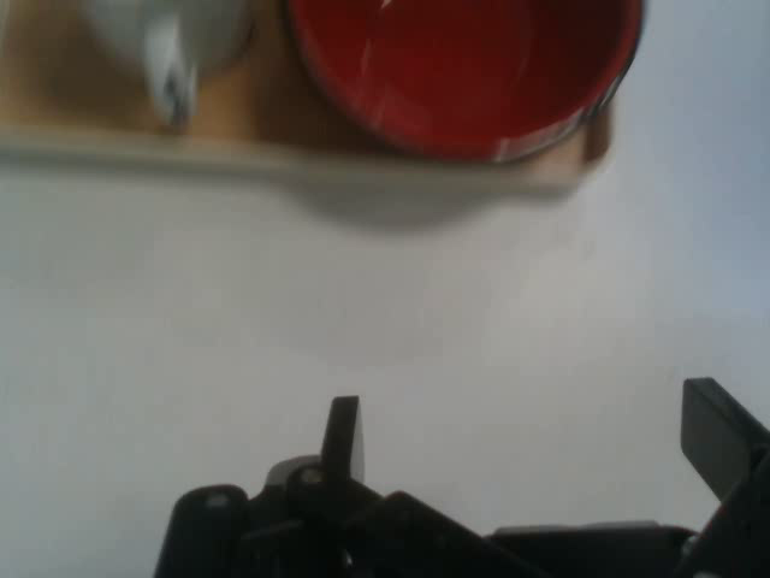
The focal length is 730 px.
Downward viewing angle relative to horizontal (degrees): 79
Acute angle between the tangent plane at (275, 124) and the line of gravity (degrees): 86
